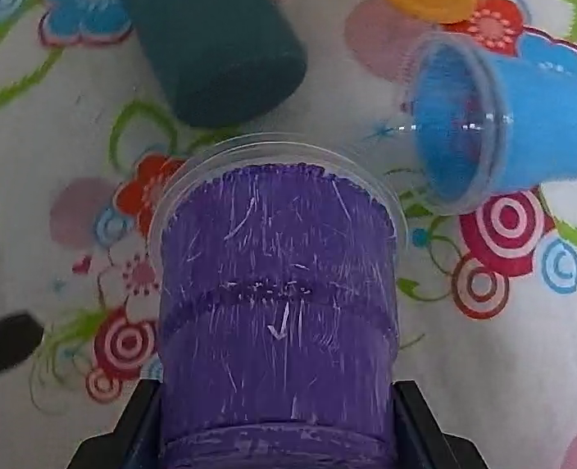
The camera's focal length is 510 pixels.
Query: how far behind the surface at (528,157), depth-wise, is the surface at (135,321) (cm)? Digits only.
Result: 2.9
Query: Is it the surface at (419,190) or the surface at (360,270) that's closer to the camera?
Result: surface at (360,270)
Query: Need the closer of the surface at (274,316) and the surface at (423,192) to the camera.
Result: surface at (274,316)
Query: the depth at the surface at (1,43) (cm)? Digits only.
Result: 25.5
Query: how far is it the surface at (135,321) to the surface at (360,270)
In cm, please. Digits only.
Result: 13.6
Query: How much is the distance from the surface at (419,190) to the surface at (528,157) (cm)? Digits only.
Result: 6.1
